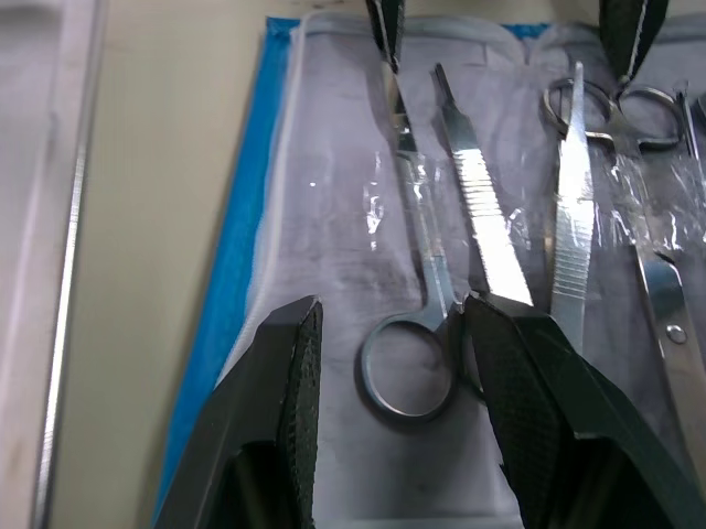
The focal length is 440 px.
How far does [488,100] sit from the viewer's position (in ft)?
0.460

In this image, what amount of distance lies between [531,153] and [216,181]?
0.312 feet

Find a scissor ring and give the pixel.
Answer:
[406,368]

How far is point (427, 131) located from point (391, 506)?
102mm

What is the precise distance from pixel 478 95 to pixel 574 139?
3.3 cm

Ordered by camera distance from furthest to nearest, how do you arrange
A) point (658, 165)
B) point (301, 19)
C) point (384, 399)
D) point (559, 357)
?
point (301, 19), point (658, 165), point (384, 399), point (559, 357)

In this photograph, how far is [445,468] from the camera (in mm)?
93

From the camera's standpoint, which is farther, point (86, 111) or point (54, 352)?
point (86, 111)

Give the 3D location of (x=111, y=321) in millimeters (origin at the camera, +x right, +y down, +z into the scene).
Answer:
(-63, 15, 113)

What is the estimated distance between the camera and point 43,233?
0.117 m

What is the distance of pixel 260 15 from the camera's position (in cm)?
16.4

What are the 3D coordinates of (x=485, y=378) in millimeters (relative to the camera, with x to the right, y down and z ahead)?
(27, 23, 88)

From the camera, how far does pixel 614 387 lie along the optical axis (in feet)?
0.211

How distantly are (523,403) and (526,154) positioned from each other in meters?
0.085

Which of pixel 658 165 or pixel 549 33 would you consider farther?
pixel 549 33

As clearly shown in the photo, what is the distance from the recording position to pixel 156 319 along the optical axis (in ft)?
0.371

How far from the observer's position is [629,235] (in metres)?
0.115

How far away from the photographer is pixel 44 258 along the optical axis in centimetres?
11.4
